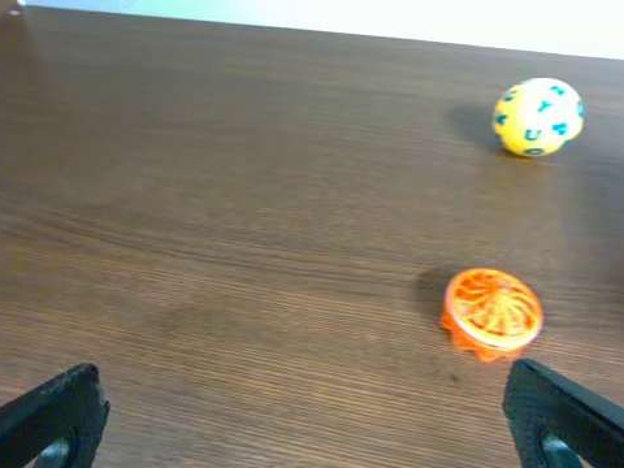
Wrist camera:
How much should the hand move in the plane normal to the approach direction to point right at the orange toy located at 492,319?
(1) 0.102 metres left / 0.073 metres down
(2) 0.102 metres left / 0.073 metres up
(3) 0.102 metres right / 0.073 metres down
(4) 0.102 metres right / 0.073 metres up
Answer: (3)
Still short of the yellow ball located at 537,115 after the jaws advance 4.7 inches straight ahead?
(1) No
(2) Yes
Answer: (2)
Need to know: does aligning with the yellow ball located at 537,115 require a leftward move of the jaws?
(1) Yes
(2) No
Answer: (2)
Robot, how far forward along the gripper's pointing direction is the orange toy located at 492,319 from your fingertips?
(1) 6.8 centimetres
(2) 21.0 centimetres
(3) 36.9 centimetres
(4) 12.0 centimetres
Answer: (4)
